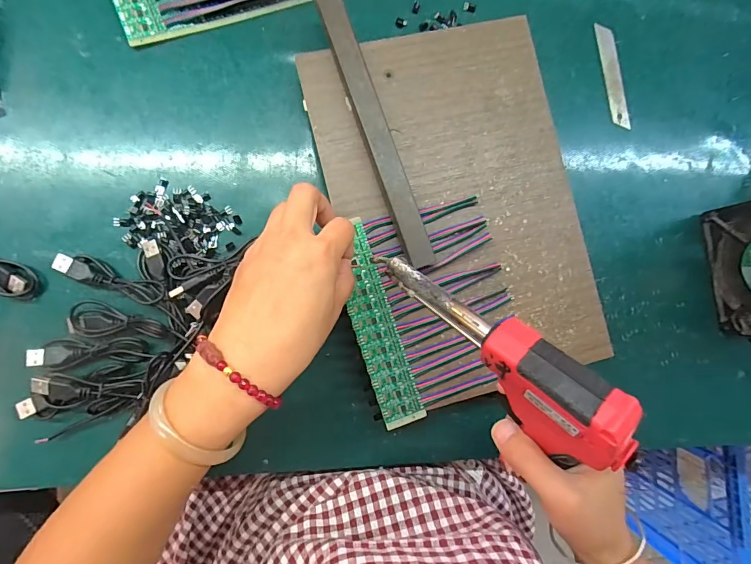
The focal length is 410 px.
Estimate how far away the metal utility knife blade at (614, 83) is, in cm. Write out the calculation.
Edges: (603, 25), (622, 128)
Actual size ≈ 9.9 cm
Size in pixels = √((622 − 603)² + (128 − 25)²) = 105 px
Distance = focal length × actual size ÷ size in pixels = 410 × 9.9 ÷ 105 = 38.7 cm
